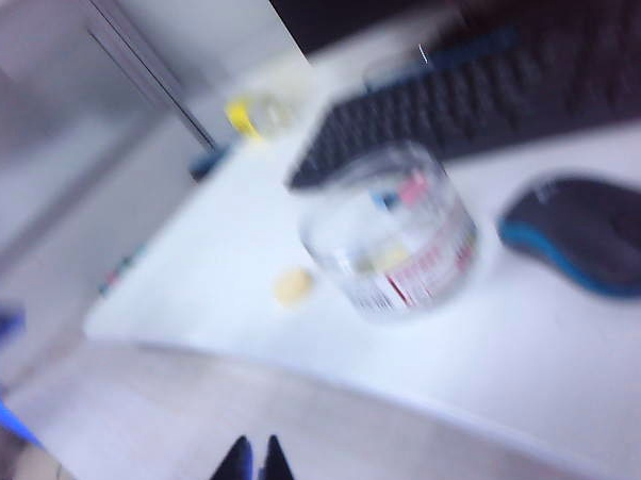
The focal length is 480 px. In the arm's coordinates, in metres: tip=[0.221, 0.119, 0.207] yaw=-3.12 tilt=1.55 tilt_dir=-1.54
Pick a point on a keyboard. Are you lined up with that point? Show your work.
Keyboard: at (563, 75)
Where the gripper would land, going straight down: below the image
Error right in the image ≈ 0.160 m
Error up in the image ≈ 0.304 m
Image right, in the arm's axes = (cos(yaw), sin(yaw)) = (cos(-3.12), sin(-3.12)) = (-1.000, -0.022)
Image up, in the arm's axes = (-sin(yaw), cos(yaw)) = (0.022, -1.000)
Move = error right × image right + error up × image up = 0.160 × (-1.000, -0.022) + 0.304 × (0.022, -1.000) = (-0.153, -0.308) m
Target = tip + move = (0.221, 0.119) + (-0.153, -0.308) = (0.068, -0.189) m
Length of the move = √((-0.153)² + (-0.308)²) = 0.344 m
Lined up (within 0.02 m)? 0.344 ≥ 0.02, so no
